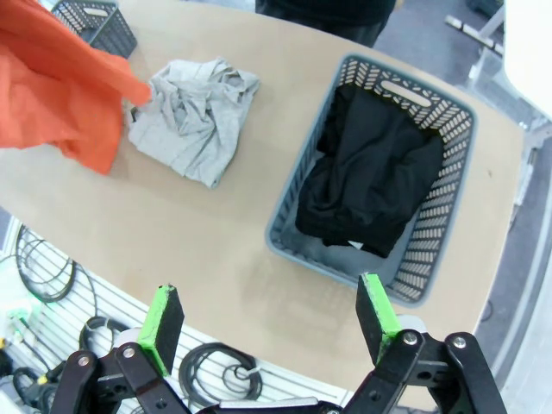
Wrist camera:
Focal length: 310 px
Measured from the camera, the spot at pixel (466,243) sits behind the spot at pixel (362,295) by 0.363 metres.
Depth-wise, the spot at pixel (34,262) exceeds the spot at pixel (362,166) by 0.283 metres.
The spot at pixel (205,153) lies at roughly 0.498 metres from the camera.
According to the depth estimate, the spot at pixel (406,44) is 1.462 metres from the camera.
